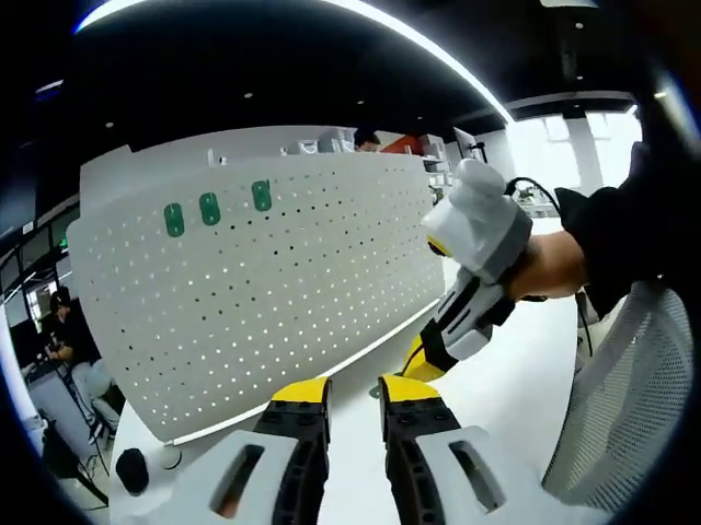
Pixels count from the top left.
Operator: Distance, the tabletop at pixel [515, 361] to the board at pixel [253, 284] (m)? Return JSON.
Robot: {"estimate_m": 0.410}
Operator: Measure the straight-line distance from pixel [471, 131] to pixel [469, 112]. Give it in m. Return JSON.
Robot: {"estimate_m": 1.096}
Operator: Looking at this photo, what's the depth of the tabletop at pixel [515, 361] (m)? Return JSON.
Robot: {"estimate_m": 0.274}
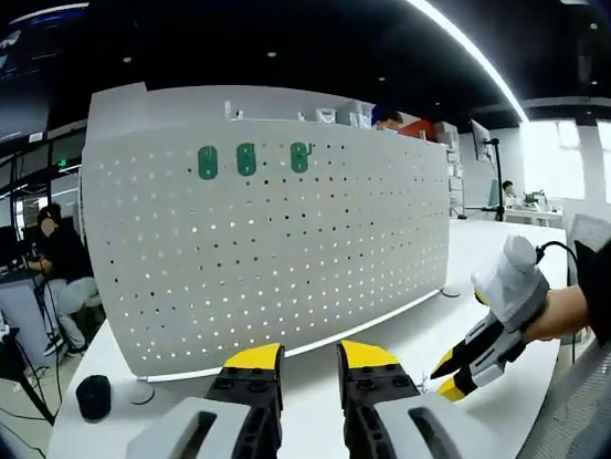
Operator: Distance, pixel [443, 137] to the pegboard at pixel [273, 250] (m)? Return JSON.
Robot: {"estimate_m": 5.094}
Operator: Measure the straight-line distance from pixel [309, 97] to pixel [277, 232]. Give it in m. Return JSON.
Robot: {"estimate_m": 3.282}
Operator: Looking at this photo, what's the depth of the pegboard at pixel [273, 250] (m)? Return JSON.
Robot: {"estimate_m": 0.326}
